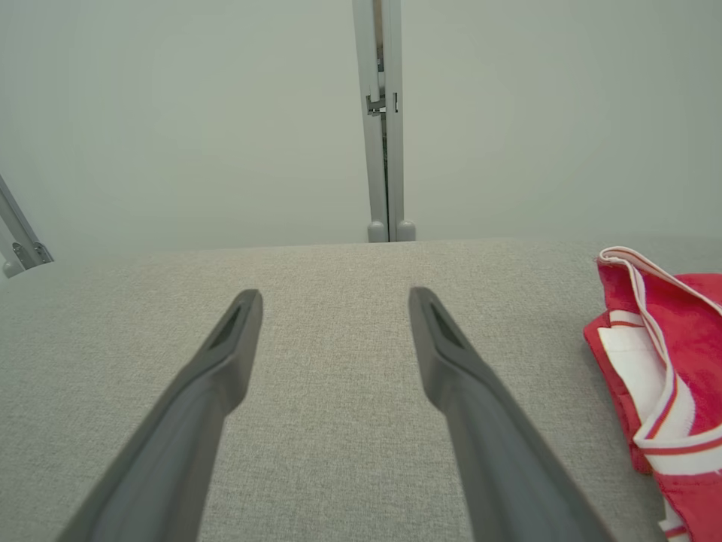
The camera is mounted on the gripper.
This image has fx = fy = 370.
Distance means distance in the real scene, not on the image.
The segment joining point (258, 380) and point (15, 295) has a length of 0.451 metres.
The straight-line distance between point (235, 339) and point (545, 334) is 0.305 metres.
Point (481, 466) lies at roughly 0.066 metres from the camera.
